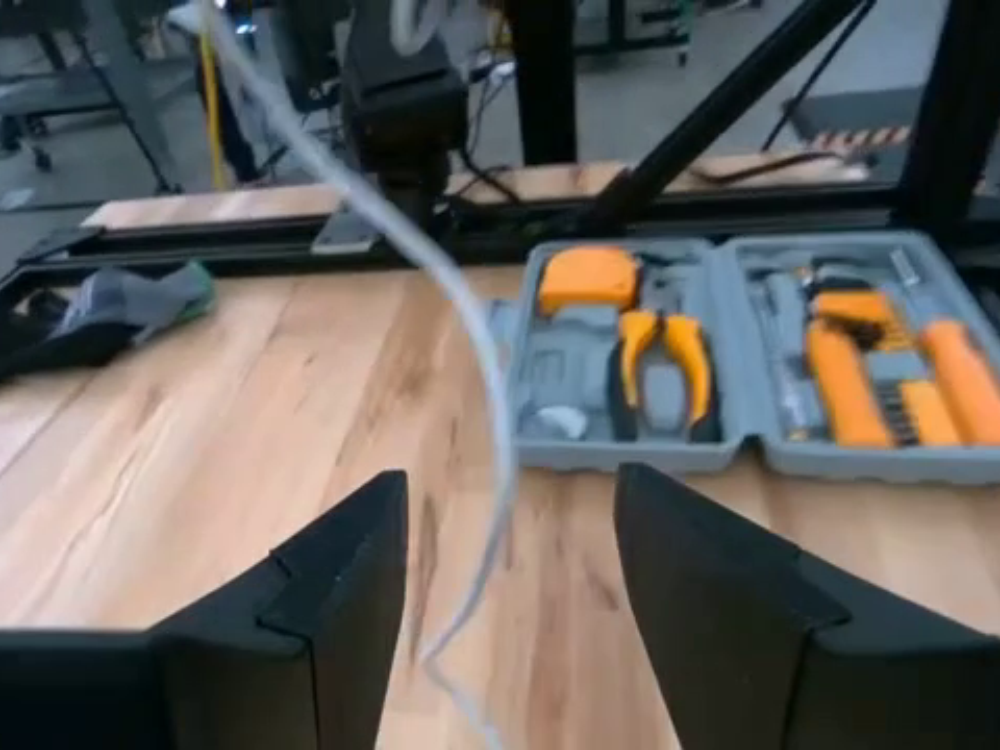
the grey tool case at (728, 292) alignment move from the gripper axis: 153 millimetres to the right; 34 millimetres down.
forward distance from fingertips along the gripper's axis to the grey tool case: 308 millimetres.
